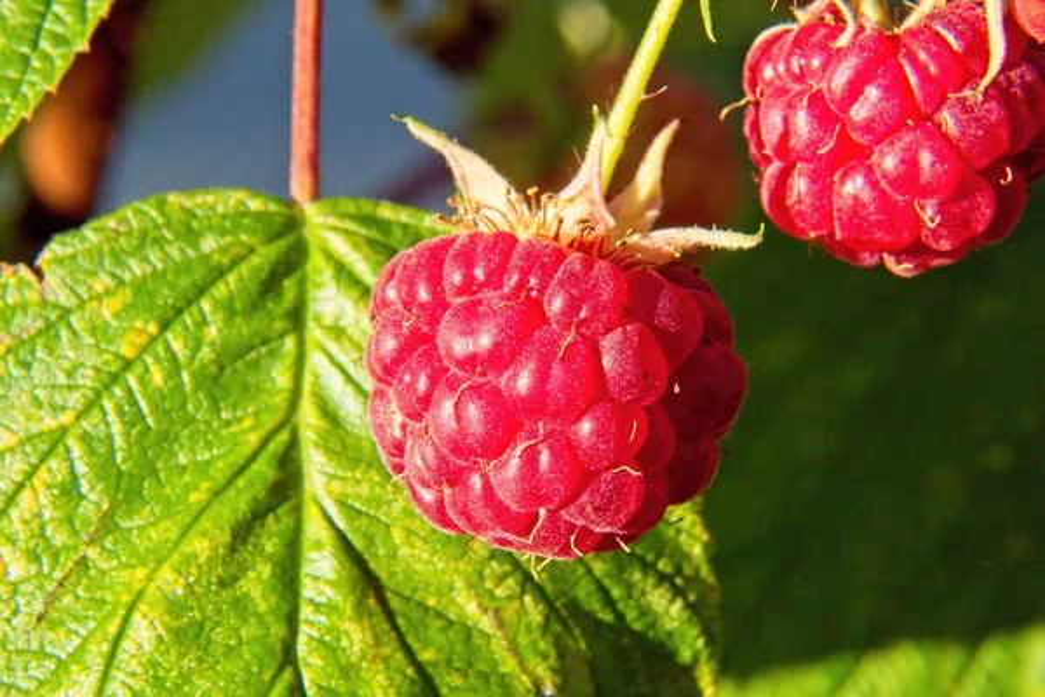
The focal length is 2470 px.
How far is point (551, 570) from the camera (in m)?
0.147
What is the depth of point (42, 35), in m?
0.147
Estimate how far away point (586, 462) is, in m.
0.130
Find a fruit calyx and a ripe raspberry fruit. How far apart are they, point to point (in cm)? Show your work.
Fruit calyx: at (577, 204), depth ≈ 13.6 cm
Ripe raspberry fruit: at (551, 363), depth ≈ 13.0 cm
Gap across the image ≈ 0.9 cm
Depth gap = 13.6 - 13.0 = 0.6 cm
Distance = sqrt(gap across the image^2 + depth gap^2) = sqrt(0.9^2 + 0.6^2) = 1.1 cm
